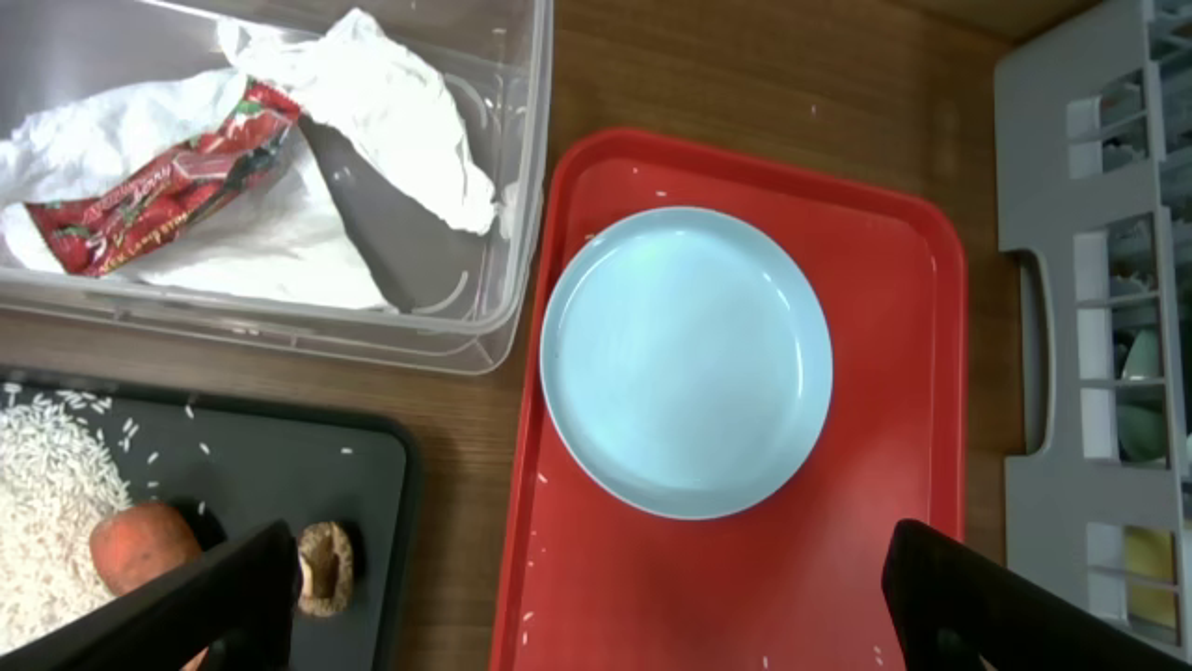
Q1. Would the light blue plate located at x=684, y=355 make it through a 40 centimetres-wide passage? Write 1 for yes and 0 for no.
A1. 1

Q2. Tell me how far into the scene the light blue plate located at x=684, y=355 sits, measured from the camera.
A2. About 37.5 centimetres.

